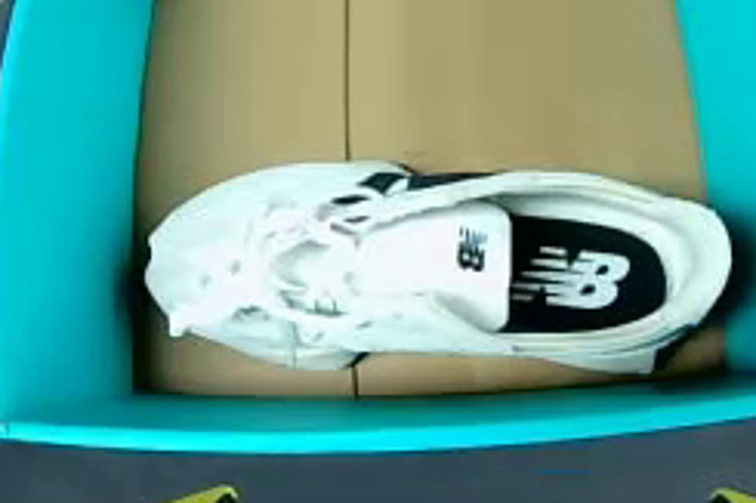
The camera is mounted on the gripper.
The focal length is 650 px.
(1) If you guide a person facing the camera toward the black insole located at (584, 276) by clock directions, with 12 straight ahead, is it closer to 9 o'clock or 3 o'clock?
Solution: 9 o'clock
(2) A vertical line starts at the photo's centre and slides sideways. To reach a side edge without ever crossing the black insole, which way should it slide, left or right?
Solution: Left
